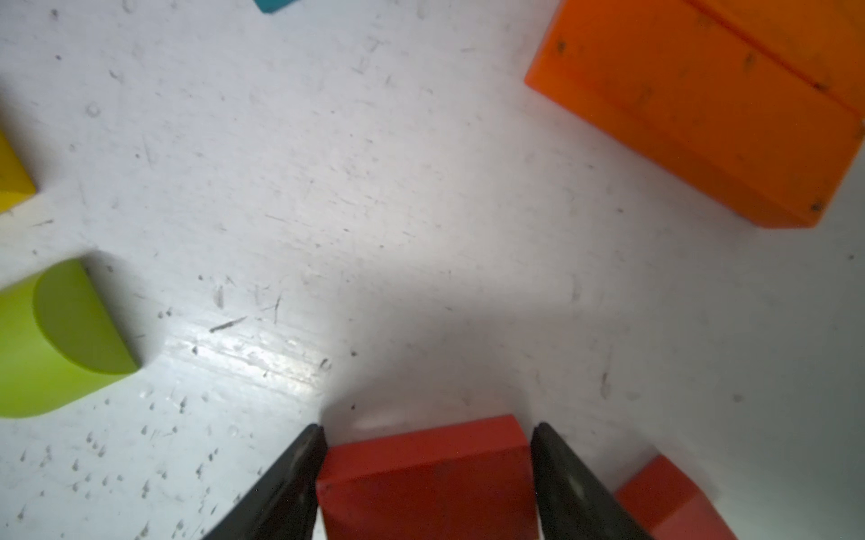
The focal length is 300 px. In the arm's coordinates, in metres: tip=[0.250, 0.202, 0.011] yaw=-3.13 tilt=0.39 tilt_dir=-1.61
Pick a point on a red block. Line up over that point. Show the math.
Red block: at (426, 477)
Going straight down, the gripper lands at: (431, 440)
Offset right in the picture ≈ -0.002 m
Offset up in the picture ≈ -0.001 m
Picture right, in the arm's axes = (cos(yaw), sin(yaw)) = (cos(-3.13), sin(-3.13)) = (-1.000, -0.012)
Picture up, in the arm's axes = (-sin(yaw), cos(yaw)) = (0.012, -1.000)
Move = offset right × picture right + offset up × picture up = -0.002 × (-1.000, -0.012) + (-0.001) × (0.012, -1.000) = (0.002, 0.001) m
Goal = tip + move = (0.250, 0.202) + (0.002, 0.001) = (0.252, 0.203) m
Length of the move = √(0.002² + 0.001²) = 0.002 m
Lined up before the move (within 0.02 m)? 0.002 < 0.02, so yes
